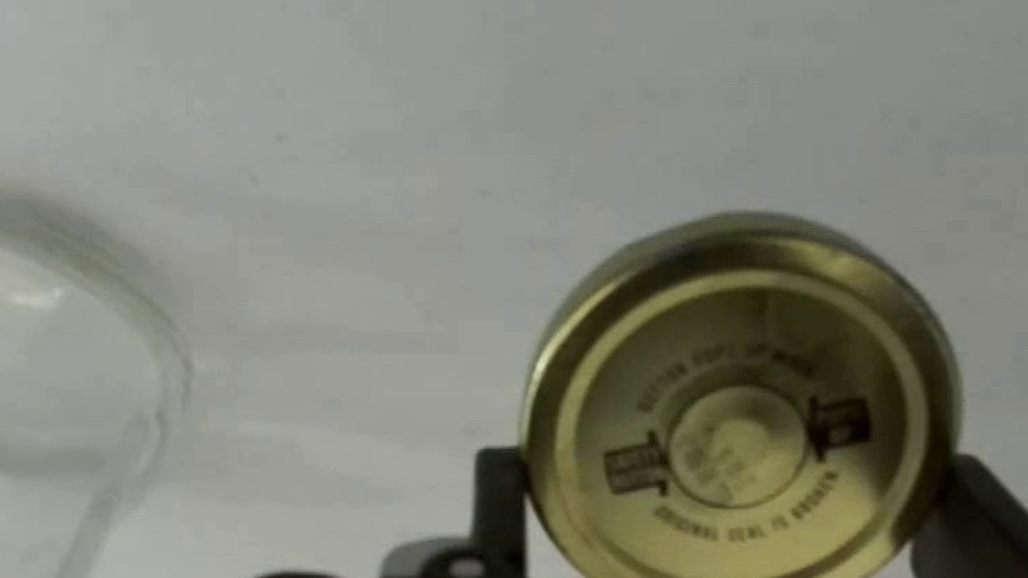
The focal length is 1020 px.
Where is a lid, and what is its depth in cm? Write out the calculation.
Pixel: (742, 443)
Opposite edges: (551, 328), (923, 513)
Apparent span = √((923 − 551)² + (513 − 328)²) = 415 px
True span ≈ 6.4 cm
Depth = focal length × true span / apparent span = 1020 × 6.4 / 415 = 15.7 cm
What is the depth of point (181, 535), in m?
0.289
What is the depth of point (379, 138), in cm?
22.2
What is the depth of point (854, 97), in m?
0.217
